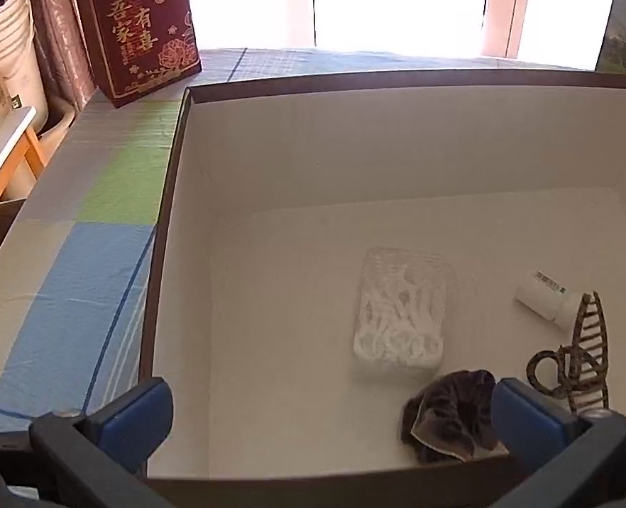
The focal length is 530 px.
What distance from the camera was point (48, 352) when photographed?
0.331 meters

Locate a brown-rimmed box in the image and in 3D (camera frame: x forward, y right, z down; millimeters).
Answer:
[414, 78], at (326, 65, -114)

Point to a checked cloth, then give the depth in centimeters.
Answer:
(81,259), 38.3 centimeters

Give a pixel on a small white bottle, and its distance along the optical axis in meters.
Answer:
(546, 294), 0.315 meters

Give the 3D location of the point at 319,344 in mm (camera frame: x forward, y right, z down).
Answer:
(328, 4, 57)

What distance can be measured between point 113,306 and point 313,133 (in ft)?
0.605

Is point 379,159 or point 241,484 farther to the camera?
point 379,159

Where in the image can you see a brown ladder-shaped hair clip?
(581, 351)

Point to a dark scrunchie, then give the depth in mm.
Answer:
(450,415), 257 mm

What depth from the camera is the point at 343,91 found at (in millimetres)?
328

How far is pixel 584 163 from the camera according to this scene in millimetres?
384

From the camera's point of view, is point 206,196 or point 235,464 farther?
point 206,196

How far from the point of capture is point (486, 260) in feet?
1.200

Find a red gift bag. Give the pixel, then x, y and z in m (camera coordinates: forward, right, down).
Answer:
(145, 18), at (0.457, -0.163, -0.227)

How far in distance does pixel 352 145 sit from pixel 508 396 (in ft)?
0.877

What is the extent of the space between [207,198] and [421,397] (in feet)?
0.655

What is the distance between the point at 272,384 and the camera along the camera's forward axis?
0.312m

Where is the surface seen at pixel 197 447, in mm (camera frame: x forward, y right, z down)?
(262, -61, 102)

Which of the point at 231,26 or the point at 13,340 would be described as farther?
the point at 231,26

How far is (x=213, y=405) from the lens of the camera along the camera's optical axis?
0.999 feet

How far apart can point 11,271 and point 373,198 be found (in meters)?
0.296

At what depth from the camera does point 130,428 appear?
11.1 cm

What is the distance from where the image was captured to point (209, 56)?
1.882 ft
